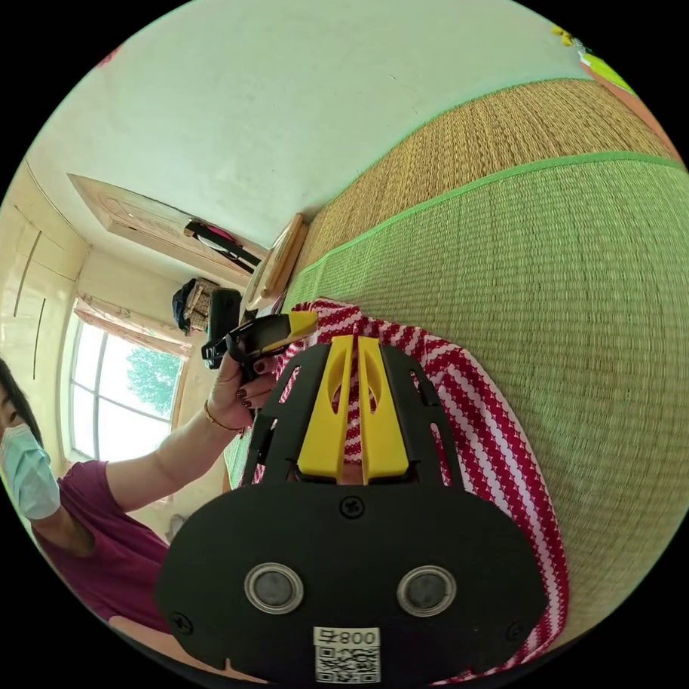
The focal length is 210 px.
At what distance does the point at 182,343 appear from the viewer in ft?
9.429

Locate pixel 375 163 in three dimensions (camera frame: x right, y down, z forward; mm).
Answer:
(89, -551, 497)

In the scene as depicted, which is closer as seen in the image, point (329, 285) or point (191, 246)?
point (329, 285)

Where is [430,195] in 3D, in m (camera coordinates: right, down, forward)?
(0.139, -0.245, 0.277)

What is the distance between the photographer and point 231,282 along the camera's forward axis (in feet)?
7.094

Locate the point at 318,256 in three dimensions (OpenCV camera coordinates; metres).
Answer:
(-0.081, -0.269, 0.607)

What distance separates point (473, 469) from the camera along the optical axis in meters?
0.132

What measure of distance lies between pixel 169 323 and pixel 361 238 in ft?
12.473

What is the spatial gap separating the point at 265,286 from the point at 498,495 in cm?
83.7

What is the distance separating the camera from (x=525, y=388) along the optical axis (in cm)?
12.5

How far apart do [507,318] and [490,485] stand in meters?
0.141

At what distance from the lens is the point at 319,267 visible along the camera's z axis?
0.564 m

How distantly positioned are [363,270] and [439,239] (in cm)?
15.6

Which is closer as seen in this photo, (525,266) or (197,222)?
(525,266)

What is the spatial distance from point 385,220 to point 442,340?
285 millimetres

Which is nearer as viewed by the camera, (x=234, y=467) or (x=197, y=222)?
(x=234, y=467)

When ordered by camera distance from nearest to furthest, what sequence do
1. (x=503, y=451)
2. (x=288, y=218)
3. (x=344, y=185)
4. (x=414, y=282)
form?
(x=503, y=451) < (x=414, y=282) < (x=344, y=185) < (x=288, y=218)

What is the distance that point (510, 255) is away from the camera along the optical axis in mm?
157

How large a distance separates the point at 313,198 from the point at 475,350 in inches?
34.50

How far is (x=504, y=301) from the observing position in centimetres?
15.7

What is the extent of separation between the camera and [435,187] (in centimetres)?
27.0

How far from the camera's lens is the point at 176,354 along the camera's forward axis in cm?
283.3

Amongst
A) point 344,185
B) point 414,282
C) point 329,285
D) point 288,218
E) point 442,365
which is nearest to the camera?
point 442,365
